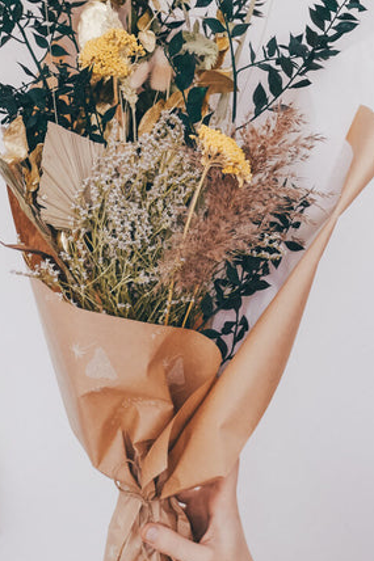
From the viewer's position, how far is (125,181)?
850 millimetres

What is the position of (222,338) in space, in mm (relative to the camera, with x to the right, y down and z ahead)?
(45, 74, 1064)

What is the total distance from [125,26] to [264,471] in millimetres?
681

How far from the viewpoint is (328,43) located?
997 millimetres

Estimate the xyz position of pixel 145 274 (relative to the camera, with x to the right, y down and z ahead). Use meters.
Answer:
(-0.04, -0.01, 0.84)

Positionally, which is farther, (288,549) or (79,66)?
(288,549)

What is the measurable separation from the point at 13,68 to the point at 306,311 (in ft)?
1.85

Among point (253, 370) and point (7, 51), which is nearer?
point (253, 370)

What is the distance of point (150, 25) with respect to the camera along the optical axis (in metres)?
0.93

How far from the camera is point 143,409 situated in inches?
34.2

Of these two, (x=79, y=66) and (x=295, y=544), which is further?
(x=295, y=544)

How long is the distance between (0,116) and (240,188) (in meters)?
0.50

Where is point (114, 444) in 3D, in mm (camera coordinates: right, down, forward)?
(-79, 178, 889)

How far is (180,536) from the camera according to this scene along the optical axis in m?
0.93

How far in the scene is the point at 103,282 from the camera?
87 centimetres

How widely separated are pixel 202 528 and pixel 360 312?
15.8 inches

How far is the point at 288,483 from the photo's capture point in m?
1.24

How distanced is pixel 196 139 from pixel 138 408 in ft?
0.97

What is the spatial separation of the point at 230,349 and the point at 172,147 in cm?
33

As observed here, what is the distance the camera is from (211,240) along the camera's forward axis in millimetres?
807

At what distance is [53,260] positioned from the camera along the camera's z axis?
917mm
